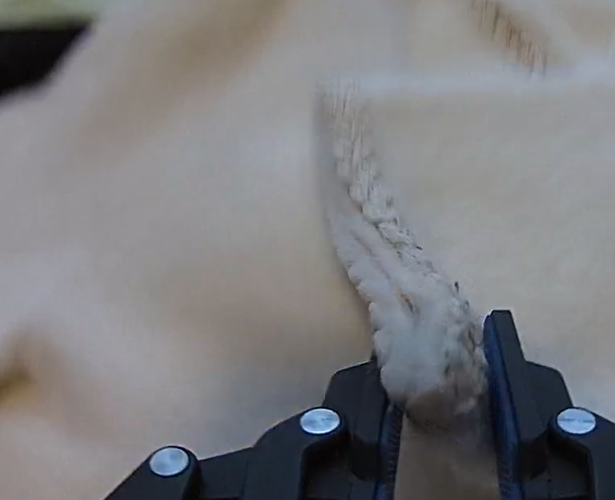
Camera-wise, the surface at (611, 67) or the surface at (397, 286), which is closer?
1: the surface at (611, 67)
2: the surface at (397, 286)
2
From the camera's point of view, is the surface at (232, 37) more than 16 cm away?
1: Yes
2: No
1
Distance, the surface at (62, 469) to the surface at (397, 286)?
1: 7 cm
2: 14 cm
2
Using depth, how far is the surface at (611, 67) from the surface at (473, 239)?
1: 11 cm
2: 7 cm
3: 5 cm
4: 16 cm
1
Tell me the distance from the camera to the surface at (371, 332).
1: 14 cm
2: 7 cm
1
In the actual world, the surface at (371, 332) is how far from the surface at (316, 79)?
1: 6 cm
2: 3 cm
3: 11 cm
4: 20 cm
3
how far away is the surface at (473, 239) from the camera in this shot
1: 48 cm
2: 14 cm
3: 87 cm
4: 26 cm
2
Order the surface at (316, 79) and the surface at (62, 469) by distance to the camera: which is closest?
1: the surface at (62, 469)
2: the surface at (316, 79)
1
